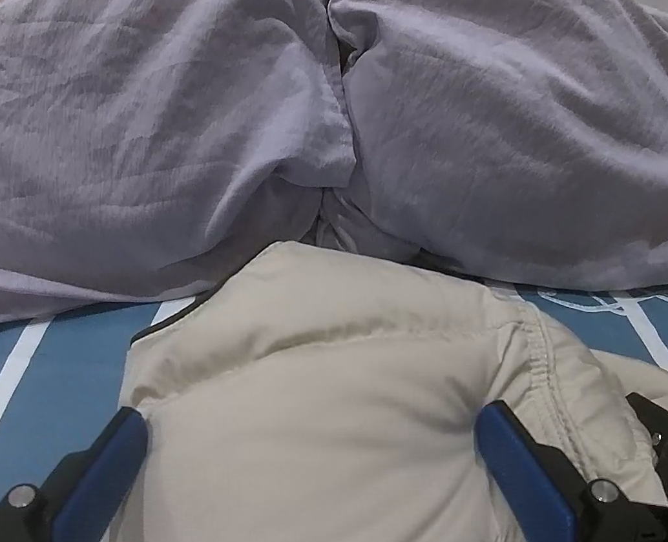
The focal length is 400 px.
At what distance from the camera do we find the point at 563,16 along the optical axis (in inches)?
8.34

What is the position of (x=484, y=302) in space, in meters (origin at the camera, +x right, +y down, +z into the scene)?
(0.053, 0.010, 0.133)

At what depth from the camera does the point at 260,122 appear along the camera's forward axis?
0.860ft

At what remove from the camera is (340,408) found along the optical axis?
10.5 centimetres

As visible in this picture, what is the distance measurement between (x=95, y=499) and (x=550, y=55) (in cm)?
33.9

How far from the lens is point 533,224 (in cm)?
27.1

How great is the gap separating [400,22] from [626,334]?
0.977 ft

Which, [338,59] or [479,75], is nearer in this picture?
[479,75]

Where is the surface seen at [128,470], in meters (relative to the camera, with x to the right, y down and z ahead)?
(-0.054, 0.052, 0.085)

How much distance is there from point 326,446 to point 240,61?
256 millimetres

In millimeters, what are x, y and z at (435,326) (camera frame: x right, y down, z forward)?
(33, 18, 125)

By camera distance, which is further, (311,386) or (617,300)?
(617,300)

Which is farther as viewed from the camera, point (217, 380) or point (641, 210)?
point (641, 210)

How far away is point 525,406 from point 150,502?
0.120m

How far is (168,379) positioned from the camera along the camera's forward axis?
116mm

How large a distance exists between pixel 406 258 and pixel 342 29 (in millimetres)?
192

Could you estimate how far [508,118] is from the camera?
0.771 feet

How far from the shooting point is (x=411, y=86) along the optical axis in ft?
0.793

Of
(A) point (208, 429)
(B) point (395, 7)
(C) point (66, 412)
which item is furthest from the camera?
(B) point (395, 7)

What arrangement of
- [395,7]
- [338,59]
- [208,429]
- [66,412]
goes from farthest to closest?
[338,59] → [395,7] → [66,412] → [208,429]

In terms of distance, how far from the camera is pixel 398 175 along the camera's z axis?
27.6cm

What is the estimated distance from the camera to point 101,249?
25.9 cm
